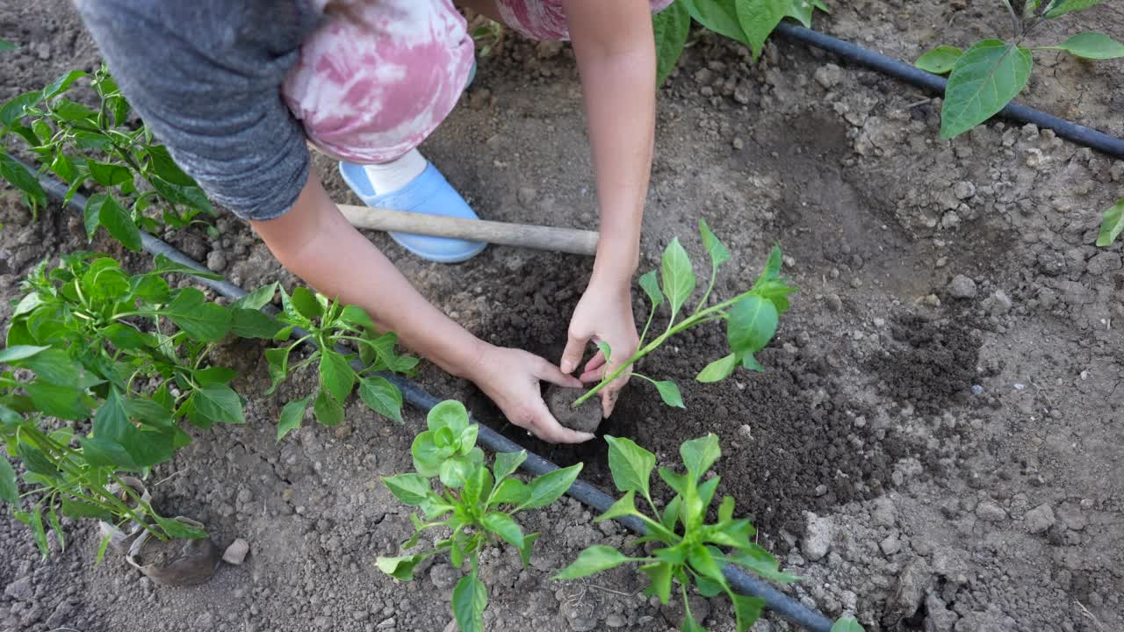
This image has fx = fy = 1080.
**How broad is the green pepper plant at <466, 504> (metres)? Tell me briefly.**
I'd estimate 0.211 meters.

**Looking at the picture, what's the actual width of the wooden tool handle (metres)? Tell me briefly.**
Maybe 0.026 meters.

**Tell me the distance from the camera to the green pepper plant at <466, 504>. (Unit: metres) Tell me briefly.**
Roughly 0.999 meters.

